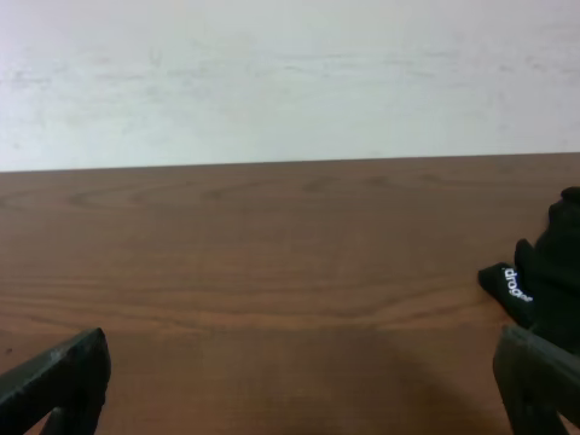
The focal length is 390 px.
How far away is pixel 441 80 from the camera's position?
54.7 centimetres

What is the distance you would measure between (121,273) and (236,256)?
11.6cm

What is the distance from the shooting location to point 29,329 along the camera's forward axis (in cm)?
34.0

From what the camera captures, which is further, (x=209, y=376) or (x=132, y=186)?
(x=132, y=186)

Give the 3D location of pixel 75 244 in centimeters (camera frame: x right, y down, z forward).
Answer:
(-24.5, 3.1, 45.1)

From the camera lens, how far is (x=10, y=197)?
56.7cm

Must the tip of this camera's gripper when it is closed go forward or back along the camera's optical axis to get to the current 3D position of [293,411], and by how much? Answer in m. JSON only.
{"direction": "forward", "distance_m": 0.166}

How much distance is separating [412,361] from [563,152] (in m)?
0.496

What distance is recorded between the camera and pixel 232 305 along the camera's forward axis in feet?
1.154

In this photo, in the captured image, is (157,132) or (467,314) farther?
(157,132)

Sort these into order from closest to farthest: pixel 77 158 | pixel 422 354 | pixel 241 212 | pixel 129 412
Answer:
pixel 129 412
pixel 422 354
pixel 241 212
pixel 77 158

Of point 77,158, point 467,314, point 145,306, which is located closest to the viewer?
point 467,314

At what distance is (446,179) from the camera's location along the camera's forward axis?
537mm

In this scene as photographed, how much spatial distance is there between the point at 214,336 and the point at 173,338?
33 mm

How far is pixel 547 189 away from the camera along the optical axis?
0.500 meters

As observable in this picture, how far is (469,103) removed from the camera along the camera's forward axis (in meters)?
0.561

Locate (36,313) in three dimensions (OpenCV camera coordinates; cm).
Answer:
(-22.8, 8.7, 35.6)

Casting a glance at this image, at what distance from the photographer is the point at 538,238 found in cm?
38.7

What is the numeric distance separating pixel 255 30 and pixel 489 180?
378mm

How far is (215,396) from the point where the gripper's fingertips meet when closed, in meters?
0.208

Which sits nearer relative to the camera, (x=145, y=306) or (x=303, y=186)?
(x=145, y=306)

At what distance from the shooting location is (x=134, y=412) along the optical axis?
0.876ft

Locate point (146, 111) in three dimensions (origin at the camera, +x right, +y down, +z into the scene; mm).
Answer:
(-214, -158, 588)

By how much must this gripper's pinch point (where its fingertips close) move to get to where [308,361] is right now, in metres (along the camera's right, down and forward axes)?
(0.012, 0.074, 0.199)

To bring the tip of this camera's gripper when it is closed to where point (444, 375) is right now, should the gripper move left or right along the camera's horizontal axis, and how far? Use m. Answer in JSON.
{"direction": "right", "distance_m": 0.108}

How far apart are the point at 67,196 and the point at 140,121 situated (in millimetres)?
151

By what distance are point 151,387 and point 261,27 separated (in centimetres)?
45.1
